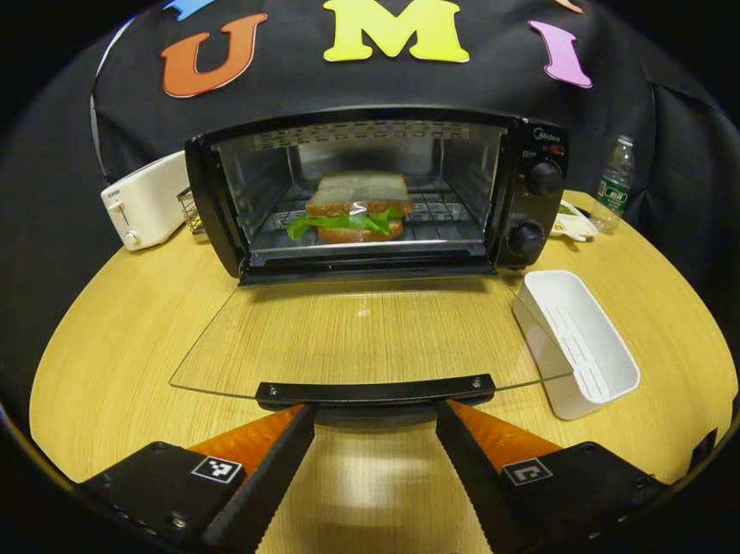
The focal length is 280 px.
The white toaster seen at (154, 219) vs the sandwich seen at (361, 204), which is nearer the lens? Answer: The sandwich.
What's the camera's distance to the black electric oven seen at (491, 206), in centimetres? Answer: 22.3 centimetres.
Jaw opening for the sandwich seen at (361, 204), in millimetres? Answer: 102 millimetres.
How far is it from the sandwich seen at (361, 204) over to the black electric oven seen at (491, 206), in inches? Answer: 4.7 inches.
